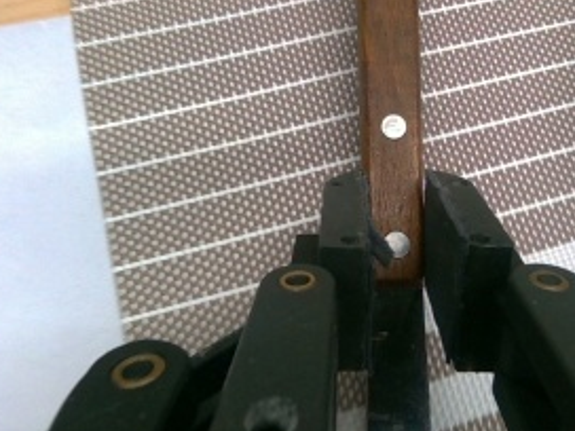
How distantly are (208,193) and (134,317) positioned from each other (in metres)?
0.04

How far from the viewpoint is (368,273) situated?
80 millimetres

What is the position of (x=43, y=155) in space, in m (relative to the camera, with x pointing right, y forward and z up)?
(-0.064, 0.130, 0.016)

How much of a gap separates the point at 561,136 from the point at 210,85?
10.0 centimetres

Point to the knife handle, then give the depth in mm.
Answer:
(392,110), 96 mm

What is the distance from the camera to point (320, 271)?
75 millimetres

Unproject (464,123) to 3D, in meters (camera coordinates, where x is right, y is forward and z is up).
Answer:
(0.050, 0.124, 0.026)

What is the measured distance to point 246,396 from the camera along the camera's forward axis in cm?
5.4

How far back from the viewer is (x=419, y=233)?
0.312 feet

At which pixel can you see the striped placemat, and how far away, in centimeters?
[218, 110], 13.0 centimeters

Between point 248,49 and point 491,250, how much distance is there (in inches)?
3.65

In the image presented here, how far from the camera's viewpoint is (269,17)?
0.14m

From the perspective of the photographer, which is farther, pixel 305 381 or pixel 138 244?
pixel 138 244

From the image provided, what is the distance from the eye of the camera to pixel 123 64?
135 millimetres

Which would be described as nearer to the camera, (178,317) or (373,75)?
(373,75)

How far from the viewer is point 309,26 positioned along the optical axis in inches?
5.27

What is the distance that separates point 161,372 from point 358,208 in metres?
0.04

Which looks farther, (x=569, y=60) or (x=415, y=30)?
(x=569, y=60)

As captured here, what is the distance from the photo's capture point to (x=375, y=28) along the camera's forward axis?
9.7 centimetres
